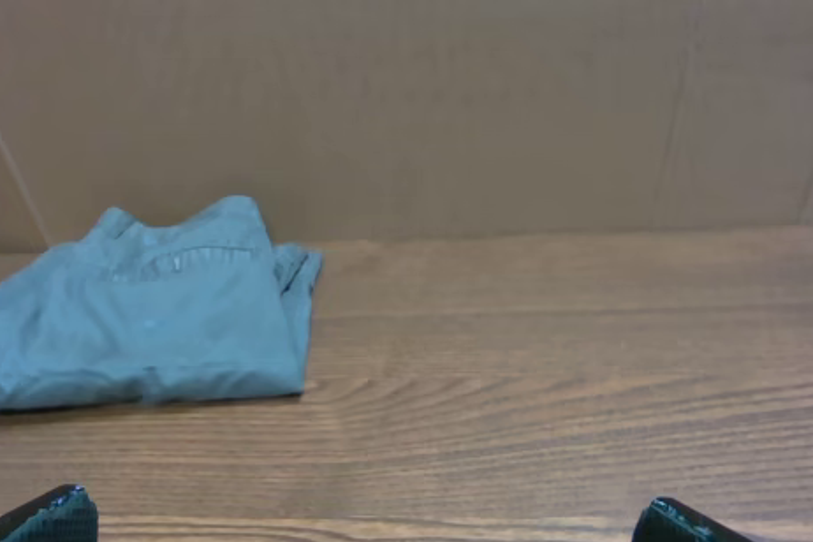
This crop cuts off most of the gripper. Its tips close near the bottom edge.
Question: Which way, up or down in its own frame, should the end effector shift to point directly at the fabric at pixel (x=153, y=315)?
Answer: Down.

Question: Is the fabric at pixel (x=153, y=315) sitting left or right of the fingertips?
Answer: Left.

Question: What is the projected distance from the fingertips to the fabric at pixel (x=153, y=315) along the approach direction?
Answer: 12.7 inches.

